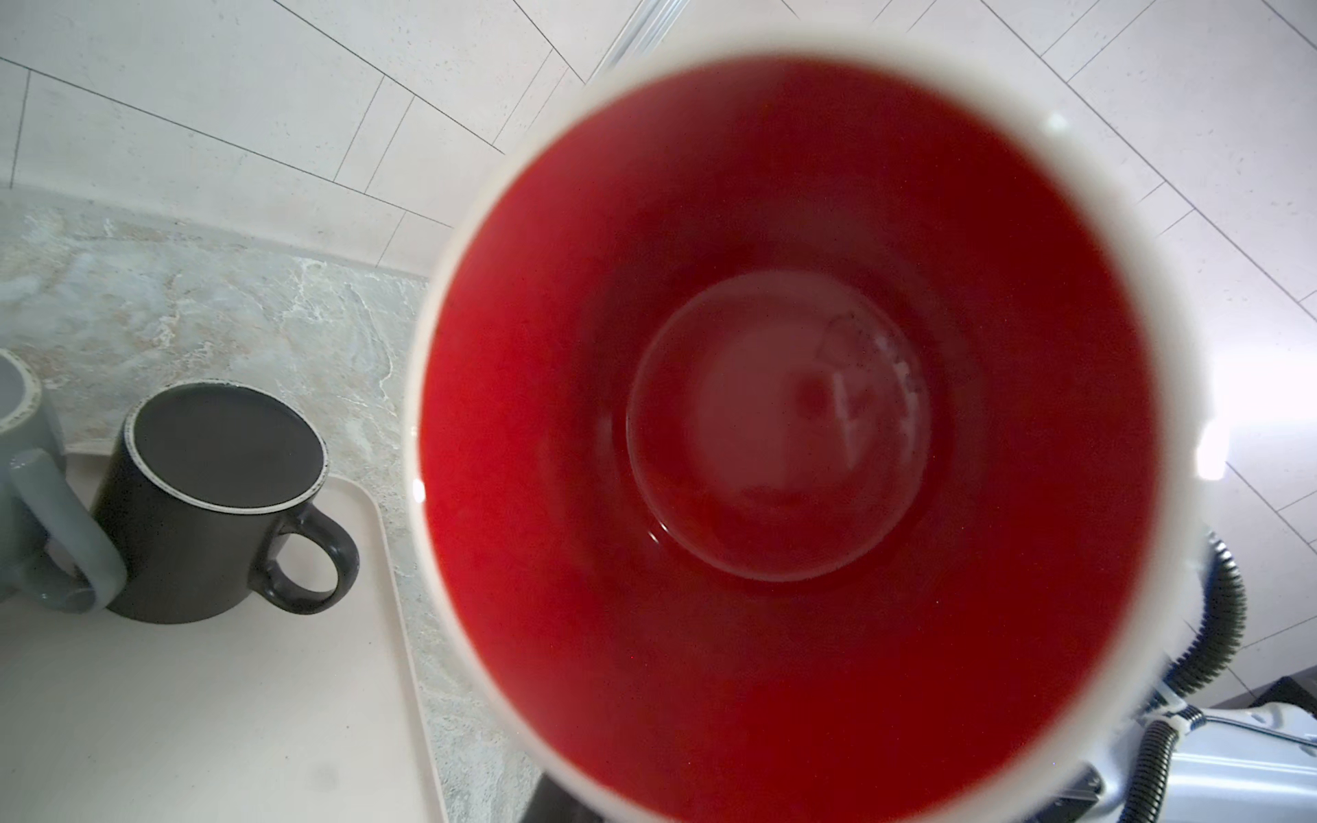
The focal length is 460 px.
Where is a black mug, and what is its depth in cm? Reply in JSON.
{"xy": [207, 512], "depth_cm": 20.3}
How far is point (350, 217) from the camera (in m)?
0.553
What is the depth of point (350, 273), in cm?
54.8
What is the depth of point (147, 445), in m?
0.201
